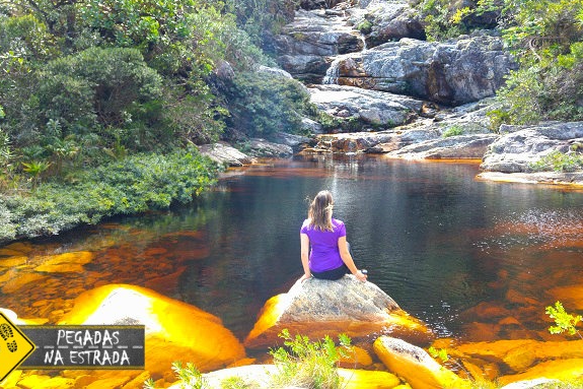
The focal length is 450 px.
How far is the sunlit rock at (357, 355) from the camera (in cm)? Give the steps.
Endpoints: (338, 362), (373, 362)
True span ~ 37.8 cm
Span in the image = 373 - 338 = 35 px
Distance from the camera = focal length * true span / span in the image = 450 * 37.8 / 35 = 486.0 cm
